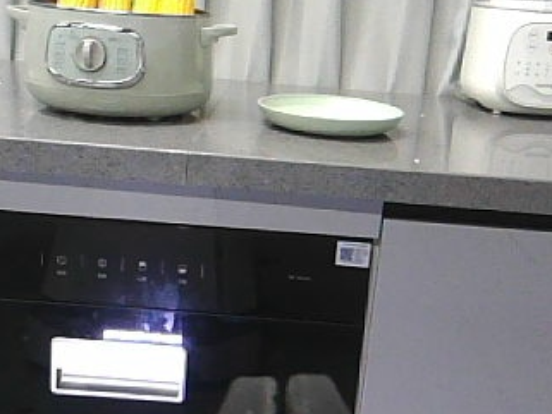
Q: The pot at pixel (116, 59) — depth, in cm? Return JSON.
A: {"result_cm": 103.3}
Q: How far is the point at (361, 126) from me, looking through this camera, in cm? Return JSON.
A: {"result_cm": 107.3}
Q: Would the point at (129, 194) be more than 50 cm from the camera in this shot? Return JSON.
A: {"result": true}
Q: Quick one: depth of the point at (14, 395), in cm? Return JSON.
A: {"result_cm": 105.8}
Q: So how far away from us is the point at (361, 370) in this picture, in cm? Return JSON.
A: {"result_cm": 103.7}
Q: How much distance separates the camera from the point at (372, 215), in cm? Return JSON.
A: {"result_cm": 97.9}
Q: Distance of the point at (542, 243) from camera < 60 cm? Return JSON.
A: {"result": false}
